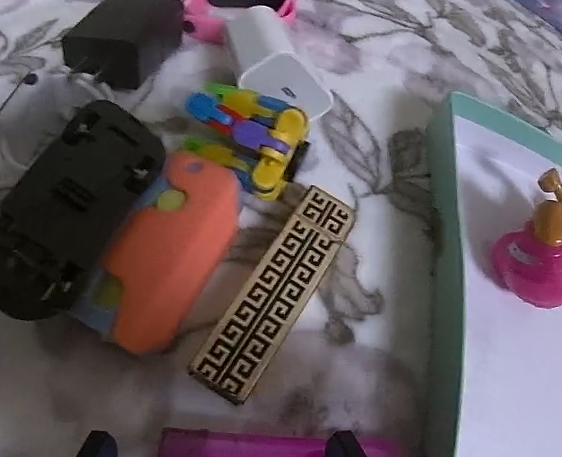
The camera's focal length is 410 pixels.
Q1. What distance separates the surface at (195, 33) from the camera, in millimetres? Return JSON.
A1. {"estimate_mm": 201}

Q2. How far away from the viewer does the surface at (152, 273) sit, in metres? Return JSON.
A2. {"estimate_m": 0.119}

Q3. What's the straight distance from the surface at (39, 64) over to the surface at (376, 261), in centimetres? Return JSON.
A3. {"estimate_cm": 19.3}

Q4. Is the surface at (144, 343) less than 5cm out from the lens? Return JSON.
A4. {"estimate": false}

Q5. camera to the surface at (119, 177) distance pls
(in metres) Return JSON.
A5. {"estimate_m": 0.122}

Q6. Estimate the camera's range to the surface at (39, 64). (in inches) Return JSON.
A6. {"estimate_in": 7.2}

